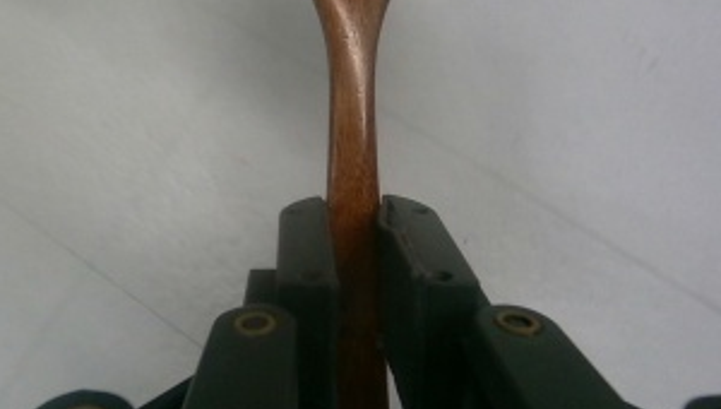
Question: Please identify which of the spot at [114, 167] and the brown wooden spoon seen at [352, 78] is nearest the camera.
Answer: The brown wooden spoon seen at [352, 78].

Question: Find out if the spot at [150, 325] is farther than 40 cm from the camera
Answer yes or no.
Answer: No.

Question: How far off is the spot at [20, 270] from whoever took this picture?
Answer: 16.0 cm.

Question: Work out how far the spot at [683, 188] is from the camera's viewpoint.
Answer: 16.6 cm.

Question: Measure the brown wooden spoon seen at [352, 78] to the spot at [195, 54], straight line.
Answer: 8.9 cm.

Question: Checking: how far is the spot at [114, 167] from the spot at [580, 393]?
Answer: 15.3 cm.

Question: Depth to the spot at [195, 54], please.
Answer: 17.1 cm.

